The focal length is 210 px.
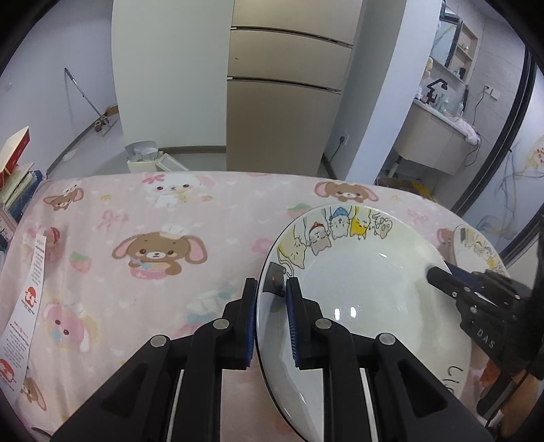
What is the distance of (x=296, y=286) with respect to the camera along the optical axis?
106 millimetres

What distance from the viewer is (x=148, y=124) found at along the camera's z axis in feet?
4.17

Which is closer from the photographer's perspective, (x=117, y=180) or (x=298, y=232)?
(x=298, y=232)

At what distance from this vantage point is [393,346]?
0.06m

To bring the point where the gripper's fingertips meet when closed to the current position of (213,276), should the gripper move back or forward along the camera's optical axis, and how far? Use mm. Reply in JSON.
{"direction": "forward", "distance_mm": 36}

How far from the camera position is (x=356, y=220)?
0.595 ft

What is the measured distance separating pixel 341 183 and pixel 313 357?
250mm

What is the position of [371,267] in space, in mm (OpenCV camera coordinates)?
(89, 34, 170)

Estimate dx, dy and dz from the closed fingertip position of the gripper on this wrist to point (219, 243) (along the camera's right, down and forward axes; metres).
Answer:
(-0.048, -0.022, 0.057)

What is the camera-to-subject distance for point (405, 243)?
0.575ft

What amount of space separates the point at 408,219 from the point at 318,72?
31.92 inches

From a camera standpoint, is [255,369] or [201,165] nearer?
[255,369]

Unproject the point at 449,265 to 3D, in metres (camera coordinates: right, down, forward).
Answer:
(0.185, 0.038, 0.157)

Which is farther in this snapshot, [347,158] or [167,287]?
[347,158]

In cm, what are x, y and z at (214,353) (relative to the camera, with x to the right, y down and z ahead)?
(-2.0, 4.2, 6.0)

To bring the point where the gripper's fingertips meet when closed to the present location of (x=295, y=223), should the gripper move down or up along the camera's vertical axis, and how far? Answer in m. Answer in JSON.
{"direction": "up", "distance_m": 0.039}

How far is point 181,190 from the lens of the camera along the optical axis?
0.735 feet

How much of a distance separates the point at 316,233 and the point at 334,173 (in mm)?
1431

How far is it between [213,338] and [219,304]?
90 mm

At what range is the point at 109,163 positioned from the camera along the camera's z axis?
53.76 inches

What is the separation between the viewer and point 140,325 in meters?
0.13

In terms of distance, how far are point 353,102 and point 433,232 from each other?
3.988 feet

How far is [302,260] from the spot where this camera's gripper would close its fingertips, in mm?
32

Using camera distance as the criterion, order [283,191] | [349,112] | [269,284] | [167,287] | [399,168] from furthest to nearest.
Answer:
[399,168]
[349,112]
[283,191]
[167,287]
[269,284]

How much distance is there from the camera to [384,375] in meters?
0.05

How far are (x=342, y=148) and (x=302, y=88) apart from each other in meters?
0.65

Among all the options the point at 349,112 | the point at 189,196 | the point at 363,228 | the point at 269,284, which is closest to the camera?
the point at 269,284
